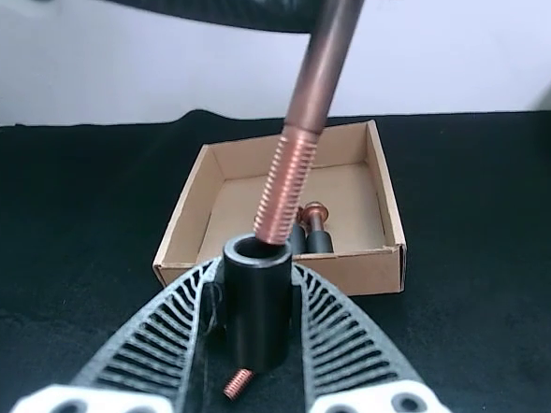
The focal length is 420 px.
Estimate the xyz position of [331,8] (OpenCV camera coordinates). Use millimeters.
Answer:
(13, -46, 98)

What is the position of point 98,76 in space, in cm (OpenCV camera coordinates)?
(-21.8, -16.1, 51.9)

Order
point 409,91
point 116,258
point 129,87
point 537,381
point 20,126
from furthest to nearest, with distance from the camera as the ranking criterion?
point 20,126, point 129,87, point 409,91, point 116,258, point 537,381

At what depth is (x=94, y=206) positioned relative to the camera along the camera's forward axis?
41.9 centimetres

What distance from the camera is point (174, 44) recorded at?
18.35 inches

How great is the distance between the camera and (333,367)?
3.56 inches

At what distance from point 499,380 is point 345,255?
0.096 m

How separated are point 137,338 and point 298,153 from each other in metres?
0.059

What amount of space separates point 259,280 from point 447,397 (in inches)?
6.02

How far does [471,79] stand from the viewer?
40.2cm

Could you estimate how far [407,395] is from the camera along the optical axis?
0.080m

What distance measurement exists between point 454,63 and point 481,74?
0.087 ft

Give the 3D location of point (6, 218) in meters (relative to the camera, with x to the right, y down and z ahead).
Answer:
(-0.277, 0.012, 0.433)

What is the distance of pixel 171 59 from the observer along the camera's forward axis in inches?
18.83

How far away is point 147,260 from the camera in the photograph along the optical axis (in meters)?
0.342

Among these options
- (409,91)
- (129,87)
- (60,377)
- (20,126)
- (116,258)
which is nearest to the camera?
(60,377)

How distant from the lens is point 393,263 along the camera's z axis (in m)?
0.242

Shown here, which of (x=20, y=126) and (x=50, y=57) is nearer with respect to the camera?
(x=50, y=57)

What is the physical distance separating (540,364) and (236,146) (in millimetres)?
270

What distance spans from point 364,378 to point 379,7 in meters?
0.375

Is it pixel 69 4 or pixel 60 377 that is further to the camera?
pixel 69 4

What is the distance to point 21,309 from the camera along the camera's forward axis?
0.324 meters

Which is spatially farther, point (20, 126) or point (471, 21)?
point (20, 126)
